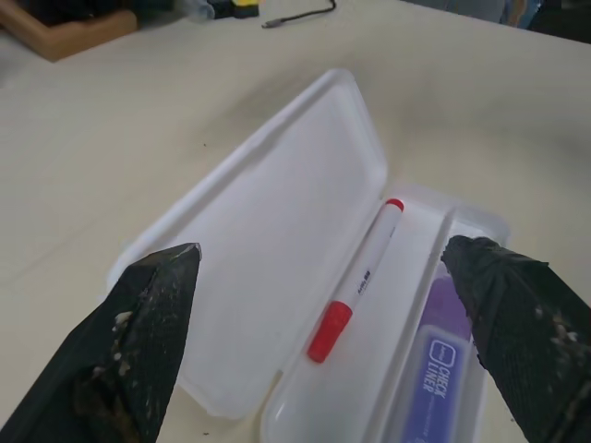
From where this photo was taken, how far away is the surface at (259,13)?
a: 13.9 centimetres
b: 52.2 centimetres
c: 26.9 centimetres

b

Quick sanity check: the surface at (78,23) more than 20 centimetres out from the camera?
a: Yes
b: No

a

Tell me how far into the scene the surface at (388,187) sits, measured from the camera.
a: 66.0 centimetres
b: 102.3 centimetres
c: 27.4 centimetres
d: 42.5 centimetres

c

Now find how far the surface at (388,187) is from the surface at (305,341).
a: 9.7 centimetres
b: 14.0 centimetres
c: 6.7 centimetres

b

